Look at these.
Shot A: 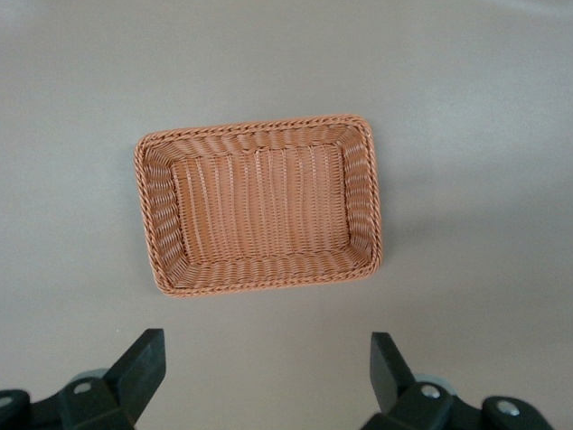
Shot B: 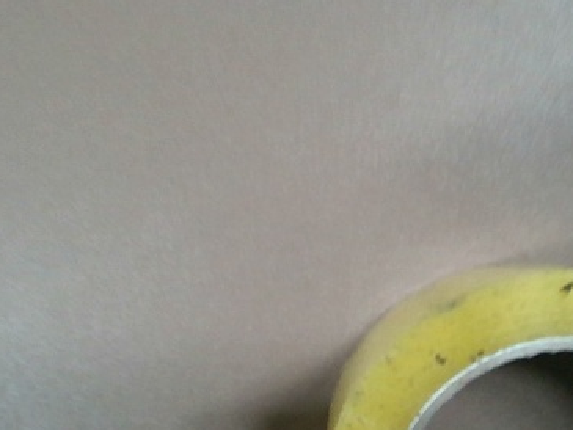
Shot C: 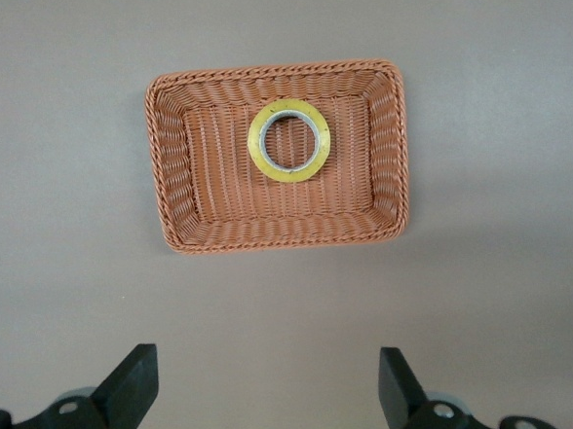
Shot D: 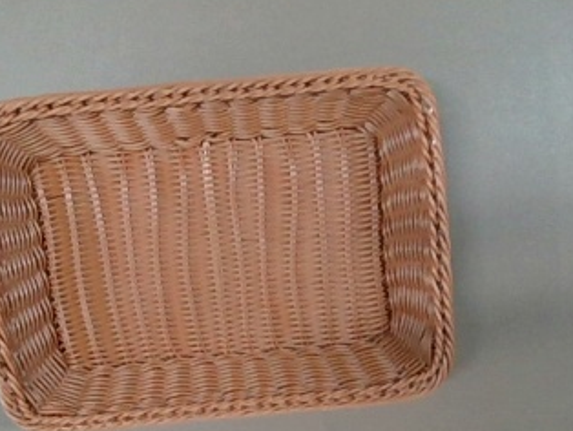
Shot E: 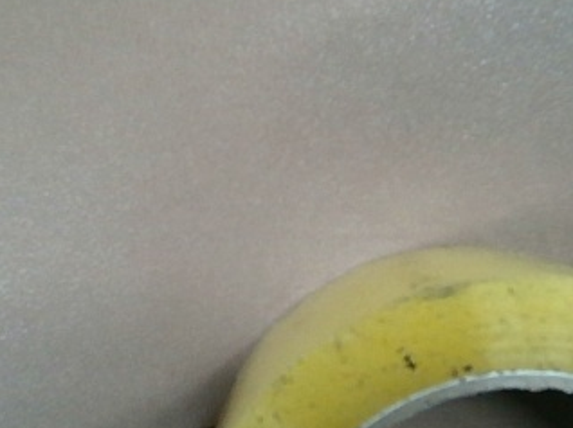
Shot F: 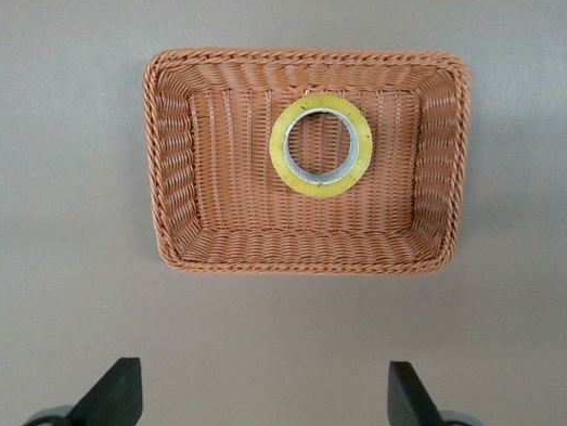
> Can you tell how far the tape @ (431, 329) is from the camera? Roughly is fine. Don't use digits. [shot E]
Ten centimetres
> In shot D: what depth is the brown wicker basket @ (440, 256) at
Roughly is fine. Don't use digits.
Fifty-three centimetres
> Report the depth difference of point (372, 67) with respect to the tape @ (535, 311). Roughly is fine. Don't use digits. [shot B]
Six centimetres
